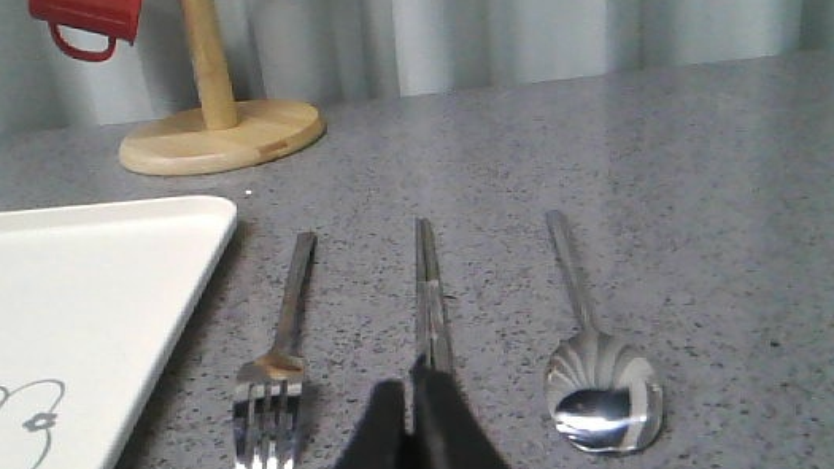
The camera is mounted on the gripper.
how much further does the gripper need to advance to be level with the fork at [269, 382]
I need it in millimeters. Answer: 130
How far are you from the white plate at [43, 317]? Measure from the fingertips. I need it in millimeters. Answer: 290
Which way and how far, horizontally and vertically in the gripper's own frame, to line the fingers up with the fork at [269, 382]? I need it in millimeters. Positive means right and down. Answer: [-48, 73]
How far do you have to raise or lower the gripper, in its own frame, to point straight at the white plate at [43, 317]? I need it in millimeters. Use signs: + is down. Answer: 95
